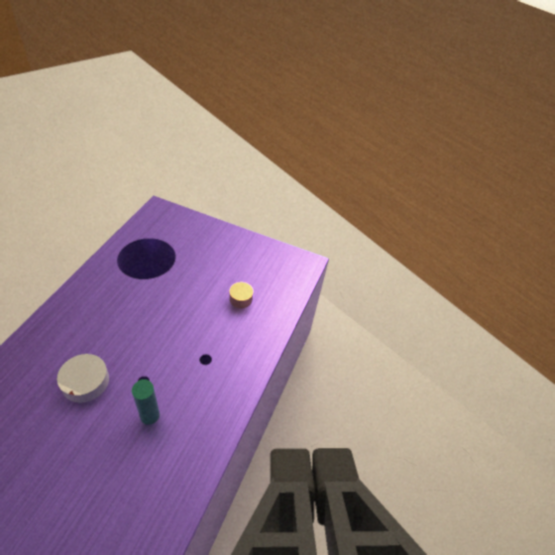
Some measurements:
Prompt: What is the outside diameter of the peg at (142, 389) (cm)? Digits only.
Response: 0.8

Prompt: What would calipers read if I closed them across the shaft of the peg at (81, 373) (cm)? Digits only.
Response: 1.9

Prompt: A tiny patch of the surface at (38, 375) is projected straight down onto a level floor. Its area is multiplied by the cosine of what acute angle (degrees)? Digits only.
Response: 0

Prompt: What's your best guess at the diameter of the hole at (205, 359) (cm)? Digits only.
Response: 0.6

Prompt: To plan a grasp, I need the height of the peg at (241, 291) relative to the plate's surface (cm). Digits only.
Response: 0.7

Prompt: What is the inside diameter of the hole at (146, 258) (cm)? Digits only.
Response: 3.1

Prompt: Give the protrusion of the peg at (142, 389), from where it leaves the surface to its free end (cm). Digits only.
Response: 2.3

